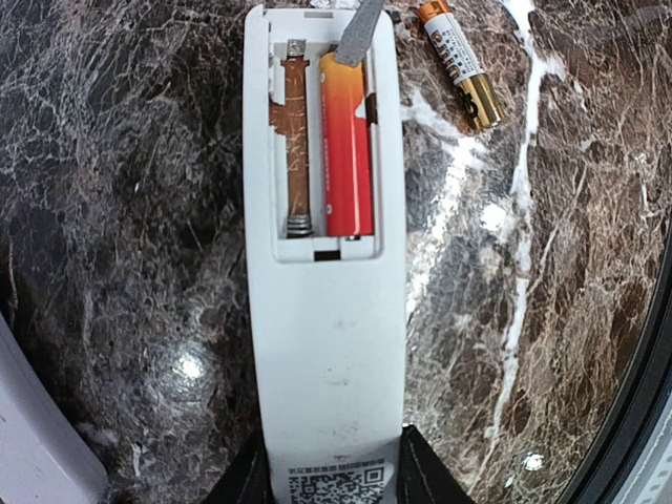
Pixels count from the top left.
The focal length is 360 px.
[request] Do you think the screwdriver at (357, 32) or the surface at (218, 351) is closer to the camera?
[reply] the screwdriver at (357, 32)
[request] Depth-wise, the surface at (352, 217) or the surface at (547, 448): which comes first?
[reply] the surface at (352, 217)
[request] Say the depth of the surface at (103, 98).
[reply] 8.7 centimeters
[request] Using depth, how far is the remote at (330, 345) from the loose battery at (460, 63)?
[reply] 8.5 centimeters
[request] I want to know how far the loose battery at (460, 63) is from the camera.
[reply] 9.0 centimeters
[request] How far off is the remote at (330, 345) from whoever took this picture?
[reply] 7.8 centimeters
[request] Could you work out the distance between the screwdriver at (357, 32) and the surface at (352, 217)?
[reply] 4.3 centimeters
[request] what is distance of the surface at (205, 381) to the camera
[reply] 9.6 centimeters
